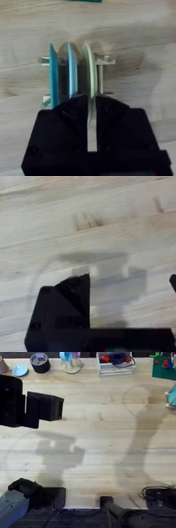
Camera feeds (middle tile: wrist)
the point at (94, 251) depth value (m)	0.476
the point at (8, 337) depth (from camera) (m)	0.472
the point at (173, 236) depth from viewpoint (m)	0.478
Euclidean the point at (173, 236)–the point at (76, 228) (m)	0.261
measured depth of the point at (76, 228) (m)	0.476
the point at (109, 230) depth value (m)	0.477
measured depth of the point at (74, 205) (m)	0.476
